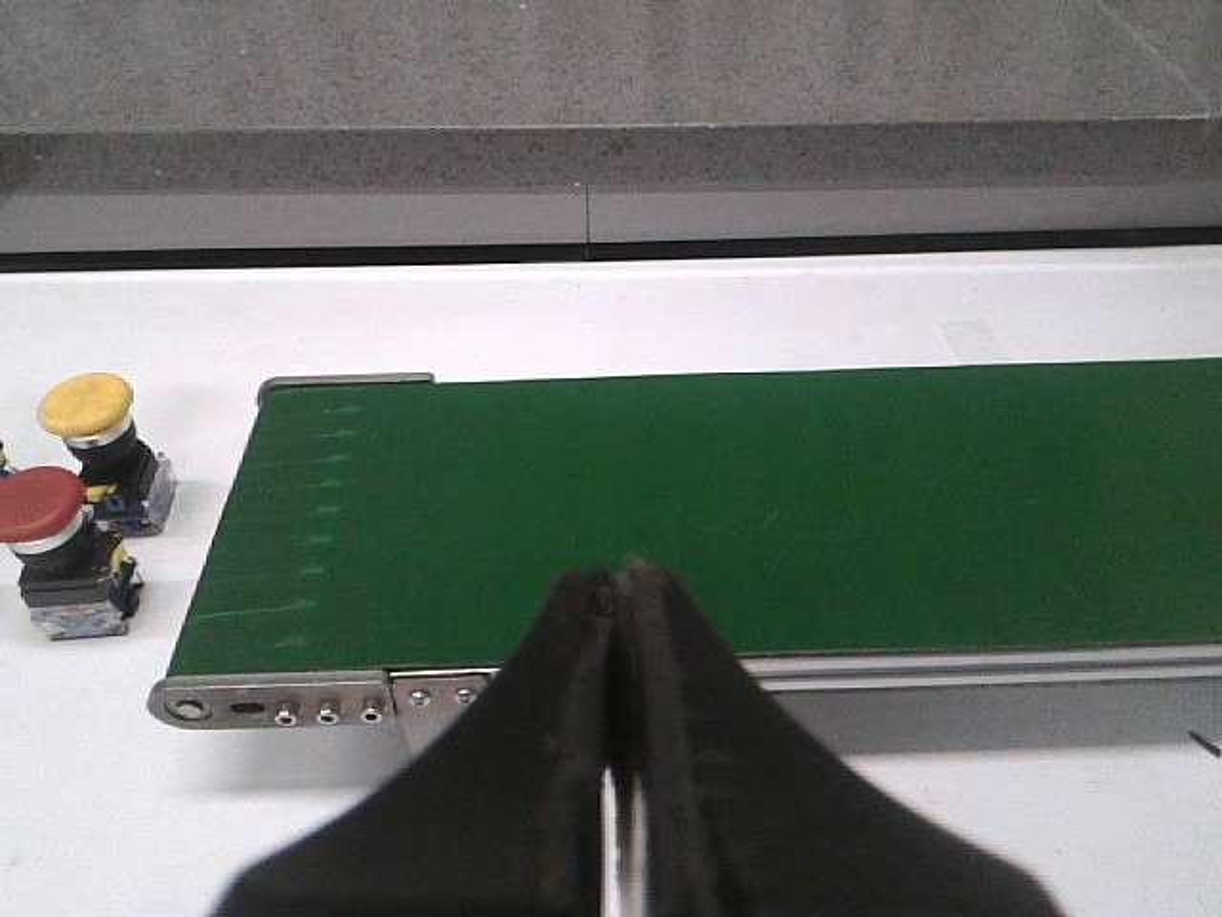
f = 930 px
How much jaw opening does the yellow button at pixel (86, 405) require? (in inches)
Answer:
1.5 in wide.
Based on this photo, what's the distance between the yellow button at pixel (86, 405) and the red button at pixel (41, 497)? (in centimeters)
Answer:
About 5.4 cm.
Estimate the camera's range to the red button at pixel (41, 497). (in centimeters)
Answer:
36.9 cm.
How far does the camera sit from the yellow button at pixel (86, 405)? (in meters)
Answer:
Somewhere near 0.408 m.
